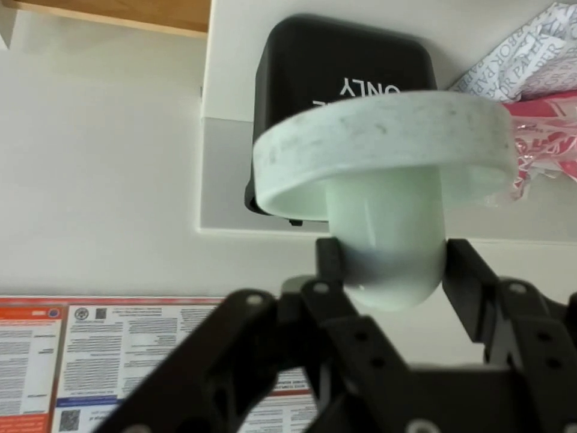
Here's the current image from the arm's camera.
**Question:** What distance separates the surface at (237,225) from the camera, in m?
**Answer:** 0.576 meters

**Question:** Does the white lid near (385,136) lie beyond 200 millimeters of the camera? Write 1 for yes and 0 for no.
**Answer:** 0

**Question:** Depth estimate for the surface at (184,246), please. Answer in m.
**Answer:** 0.563 meters

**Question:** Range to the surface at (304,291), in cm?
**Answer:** 12.4 centimeters

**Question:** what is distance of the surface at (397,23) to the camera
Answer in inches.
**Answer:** 17.0 inches

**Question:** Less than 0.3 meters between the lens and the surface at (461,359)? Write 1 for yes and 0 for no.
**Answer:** 0

